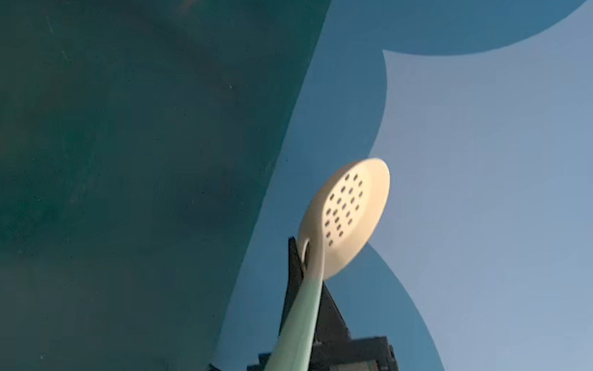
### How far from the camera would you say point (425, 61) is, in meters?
Around 0.605 m

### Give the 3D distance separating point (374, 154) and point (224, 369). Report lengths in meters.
Around 0.319 m

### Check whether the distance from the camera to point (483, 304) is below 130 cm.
Yes

